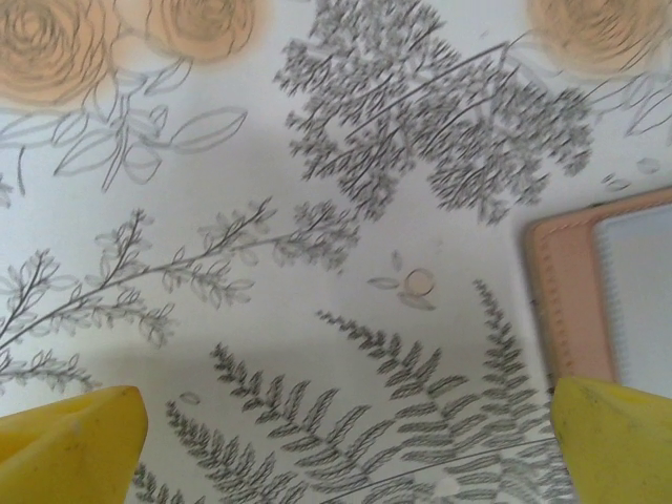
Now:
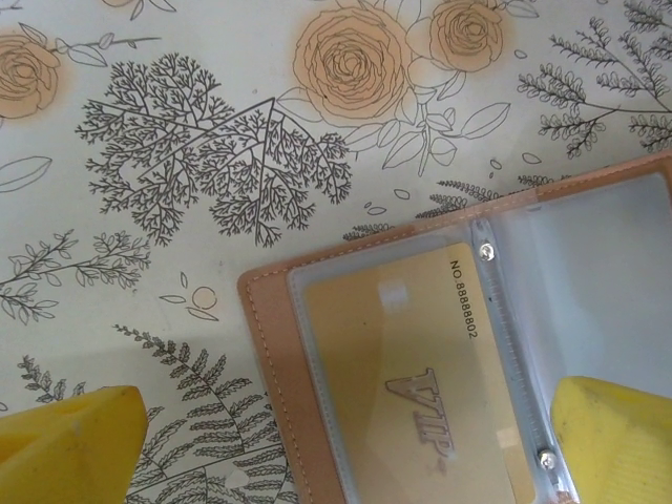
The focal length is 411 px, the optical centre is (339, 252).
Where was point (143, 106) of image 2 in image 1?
[353, 50]
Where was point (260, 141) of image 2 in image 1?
[489, 96]
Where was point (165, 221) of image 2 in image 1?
[377, 190]
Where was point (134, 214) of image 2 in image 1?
[341, 182]
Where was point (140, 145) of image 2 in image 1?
[349, 97]
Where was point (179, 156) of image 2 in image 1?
[394, 113]
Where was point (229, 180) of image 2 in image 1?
[451, 143]
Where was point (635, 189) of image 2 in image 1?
out of view
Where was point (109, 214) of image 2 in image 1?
[312, 181]
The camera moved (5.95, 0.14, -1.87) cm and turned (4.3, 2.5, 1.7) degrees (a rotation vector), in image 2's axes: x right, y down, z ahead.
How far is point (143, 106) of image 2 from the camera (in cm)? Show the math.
In image 1: (353, 50)
Lens distortion: small
Corrected for the turn = (353, 50) rotated by (-4.3, -2.5, -1.7) degrees = (330, 87)
Disparity in x = 330 - 143 = 187 px
Pixels from centre = 330 - 339 = -9 px
Depth = (focal length * move right - pixels from centre * move ahead) / disparity = (411 * 5.95 - (-9) * (-1.87)) / 187 = (2445.45 - 16.83) / 187 = 2428.62 / 187 = 13.0 cm
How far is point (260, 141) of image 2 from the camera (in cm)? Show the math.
In image 1: (489, 96)
Lens distortion: small
Corrected for the turn = (489, 96) rotated by (-4.3, -2.5, -1.7) degrees = (461, 128)
Disparity in x = 461 - 260 = 201 px
Pixels from centre = 461 - 339 = 122 px
Depth = (focal length * move right - pixels from centre * move ahead) / disparity = (411 * 5.95 - 122 * (-1.87)) / 201 = (2445.45 - (-228.14)) / 201 = 2673.59 / 201 = 13.3 cm
